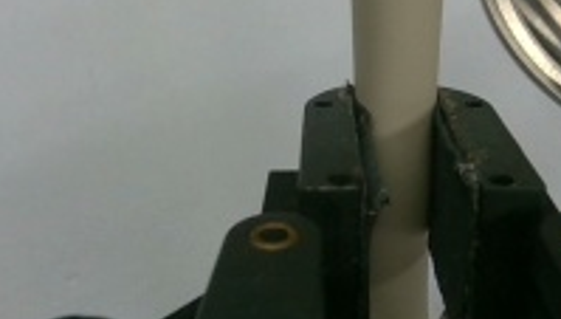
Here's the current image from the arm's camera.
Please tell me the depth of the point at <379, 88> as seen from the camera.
9.3 centimetres
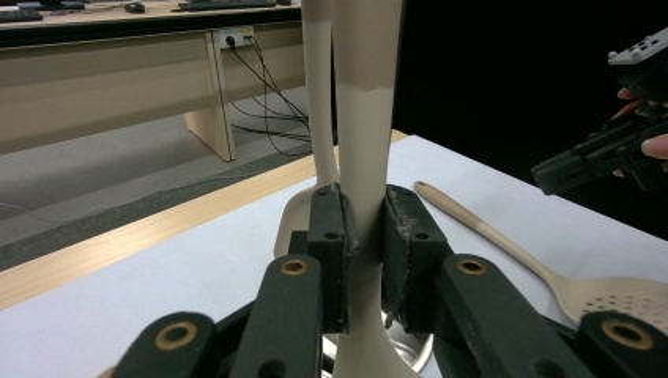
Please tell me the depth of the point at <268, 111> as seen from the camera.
219.8 centimetres
